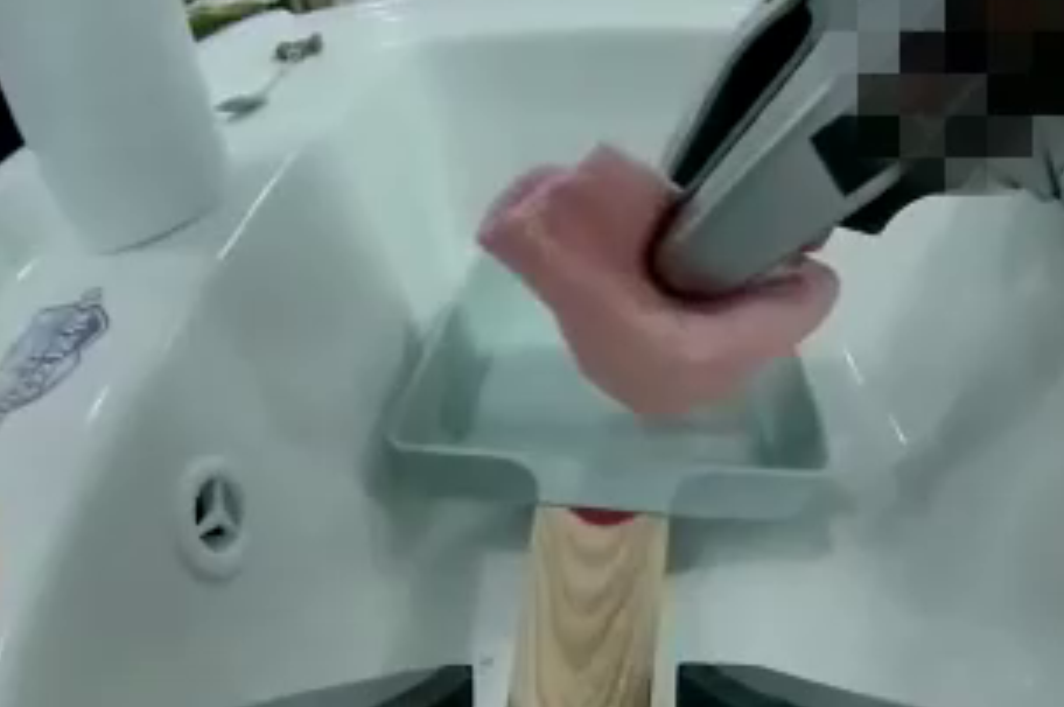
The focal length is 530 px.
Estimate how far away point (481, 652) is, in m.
0.192
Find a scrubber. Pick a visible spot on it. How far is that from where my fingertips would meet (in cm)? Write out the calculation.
Where the fingertips would meet: at (613, 650), depth ≈ 11.0 cm
Scrubber: at (631, 267), depth ≈ 14.2 cm
Forward = object depth - fingertip depth = 14.2 - 11.0 = 3.2 cm
Right of the fingertips ≈ 0.7 cm
Down from the fingertips ≈ -9.2 cm
Total distance = √(forward² + right² + down²) = √(3.2² + 0.7² + (-9.2)²) = 9.8 cm
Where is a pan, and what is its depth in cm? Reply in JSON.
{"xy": [474, 432], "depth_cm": 23.7}
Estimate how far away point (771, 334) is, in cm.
14.9
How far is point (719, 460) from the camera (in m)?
0.221
